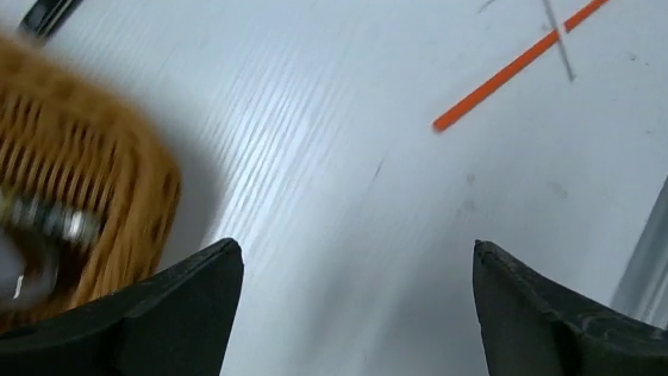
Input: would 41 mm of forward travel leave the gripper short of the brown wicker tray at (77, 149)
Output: Yes.
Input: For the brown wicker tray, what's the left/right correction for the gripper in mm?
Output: Left by 149 mm.
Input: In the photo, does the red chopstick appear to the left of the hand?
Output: No.
